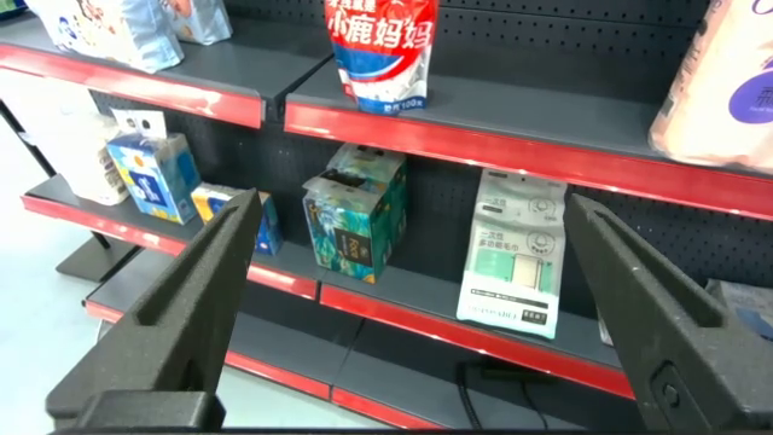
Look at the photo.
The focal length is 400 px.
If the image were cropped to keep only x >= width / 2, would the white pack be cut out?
no
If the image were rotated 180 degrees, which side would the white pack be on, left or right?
left
